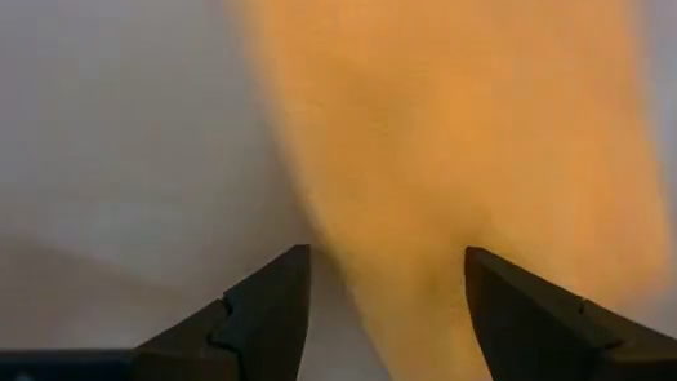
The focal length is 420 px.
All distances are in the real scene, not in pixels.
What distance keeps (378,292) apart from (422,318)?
1.8 centimetres

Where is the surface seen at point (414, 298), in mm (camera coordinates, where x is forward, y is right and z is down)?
(122, 22, 32)

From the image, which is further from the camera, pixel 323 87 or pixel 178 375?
pixel 323 87

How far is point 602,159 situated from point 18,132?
0.163 metres

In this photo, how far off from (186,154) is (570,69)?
0.116 metres

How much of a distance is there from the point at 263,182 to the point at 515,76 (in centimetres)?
8.0

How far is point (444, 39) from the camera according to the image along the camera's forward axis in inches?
4.42

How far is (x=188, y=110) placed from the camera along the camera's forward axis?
0.095 metres

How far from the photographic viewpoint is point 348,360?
0.118 meters

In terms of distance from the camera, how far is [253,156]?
3.99 inches

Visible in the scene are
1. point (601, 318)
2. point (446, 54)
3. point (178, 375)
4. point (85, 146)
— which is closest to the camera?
point (178, 375)

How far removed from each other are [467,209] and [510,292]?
4.6cm

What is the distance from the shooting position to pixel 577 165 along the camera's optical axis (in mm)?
135

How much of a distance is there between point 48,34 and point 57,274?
50mm

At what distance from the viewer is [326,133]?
4.17 inches

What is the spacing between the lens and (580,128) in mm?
133

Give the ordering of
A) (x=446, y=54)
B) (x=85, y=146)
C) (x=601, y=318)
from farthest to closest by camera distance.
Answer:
1. (x=446, y=54)
2. (x=85, y=146)
3. (x=601, y=318)

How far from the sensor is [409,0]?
0.107 m

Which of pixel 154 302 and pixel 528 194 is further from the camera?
pixel 528 194

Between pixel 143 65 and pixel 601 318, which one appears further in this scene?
pixel 143 65

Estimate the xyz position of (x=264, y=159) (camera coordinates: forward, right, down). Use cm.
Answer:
(10.2, -1.8, -0.8)

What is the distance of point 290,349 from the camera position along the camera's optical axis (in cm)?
8.5

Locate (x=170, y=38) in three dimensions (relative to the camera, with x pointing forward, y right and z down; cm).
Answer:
(9.2, -3.7, -3.3)
